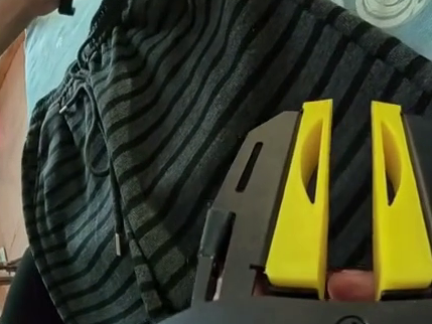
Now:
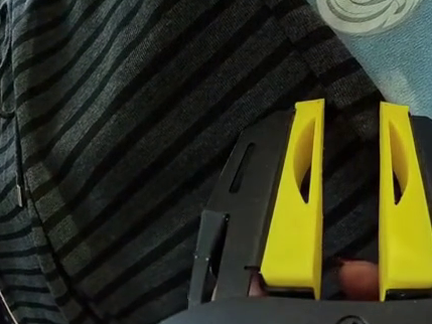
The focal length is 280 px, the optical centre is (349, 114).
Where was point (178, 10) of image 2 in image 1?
[258, 42]
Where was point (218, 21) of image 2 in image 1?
[291, 41]
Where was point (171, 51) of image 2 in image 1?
[260, 72]
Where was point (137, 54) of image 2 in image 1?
[230, 83]
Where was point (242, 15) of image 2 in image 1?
[309, 32]
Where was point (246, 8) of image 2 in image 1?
[310, 27]
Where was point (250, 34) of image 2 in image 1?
[319, 43]
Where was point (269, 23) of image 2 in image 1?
[331, 32]
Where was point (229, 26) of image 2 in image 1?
[301, 42]
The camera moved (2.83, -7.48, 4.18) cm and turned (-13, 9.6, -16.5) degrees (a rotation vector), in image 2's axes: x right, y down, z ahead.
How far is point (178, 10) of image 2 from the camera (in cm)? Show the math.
In image 1: (258, 42)
Lens distortion: too large to triangulate
Depth by eye: about 17.3 cm
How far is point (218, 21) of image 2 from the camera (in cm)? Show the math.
In image 1: (291, 41)
Lens distortion: too large to triangulate
Depth by eye: about 17.9 cm
